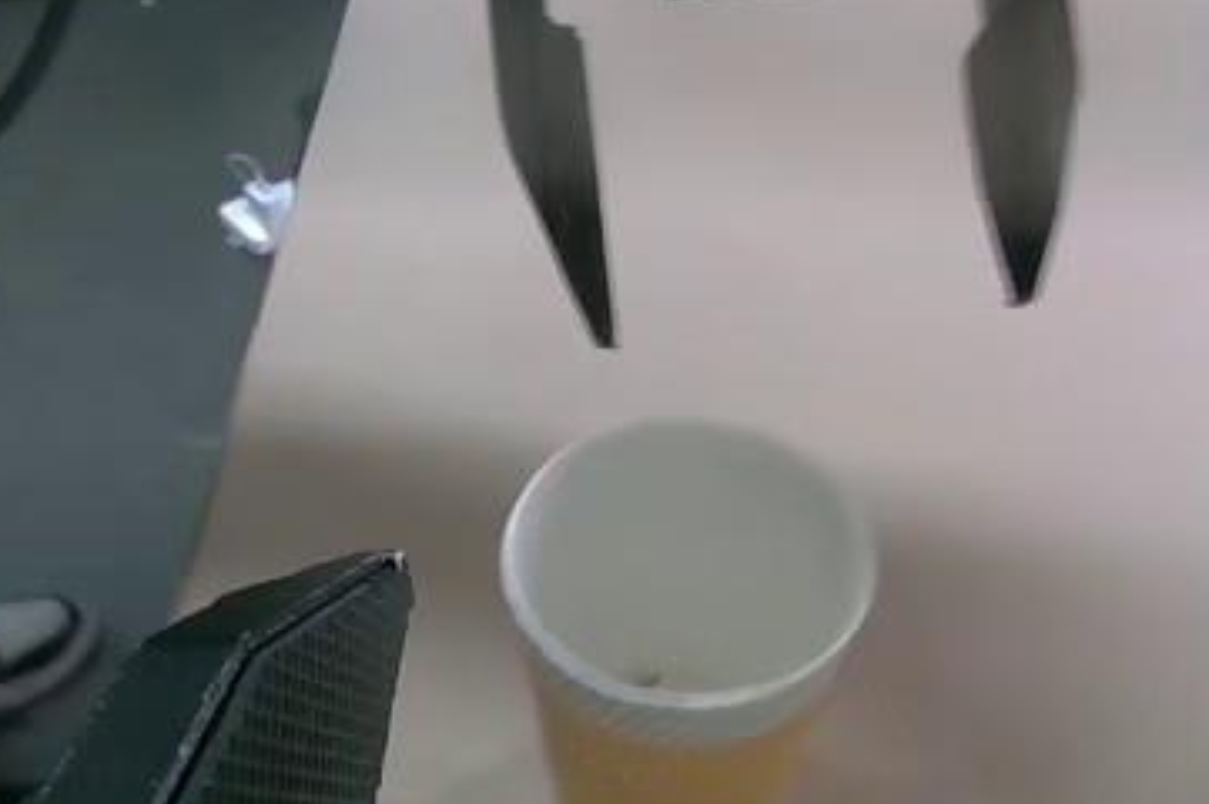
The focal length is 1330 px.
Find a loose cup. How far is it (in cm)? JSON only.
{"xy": [681, 634], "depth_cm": 31.3}
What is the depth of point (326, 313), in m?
0.423
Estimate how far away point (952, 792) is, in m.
0.323
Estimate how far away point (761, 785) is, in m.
0.284
